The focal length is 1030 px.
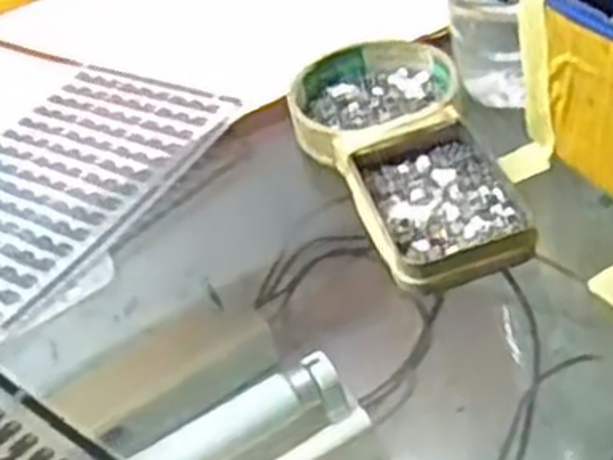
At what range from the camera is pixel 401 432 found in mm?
572

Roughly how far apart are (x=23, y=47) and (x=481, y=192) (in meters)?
0.316

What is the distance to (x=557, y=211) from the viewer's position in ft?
2.023

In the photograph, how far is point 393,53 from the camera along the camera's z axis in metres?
0.537

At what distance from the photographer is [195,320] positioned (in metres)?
0.621

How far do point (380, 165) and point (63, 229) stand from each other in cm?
14.6

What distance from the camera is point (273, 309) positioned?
67.3 cm

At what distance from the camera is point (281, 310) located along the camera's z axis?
26.55 inches

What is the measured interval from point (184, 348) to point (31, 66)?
183 millimetres

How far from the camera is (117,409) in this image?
0.608m

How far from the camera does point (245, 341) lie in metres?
0.626

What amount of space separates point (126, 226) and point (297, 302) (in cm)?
21.0

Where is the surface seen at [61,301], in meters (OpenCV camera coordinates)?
(-0.102, 0.030, 0.452)

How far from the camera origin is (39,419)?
1.306 feet

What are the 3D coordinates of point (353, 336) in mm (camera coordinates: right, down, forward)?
(31, 69, 672)

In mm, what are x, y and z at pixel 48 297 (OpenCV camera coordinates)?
(-107, 28, 454)
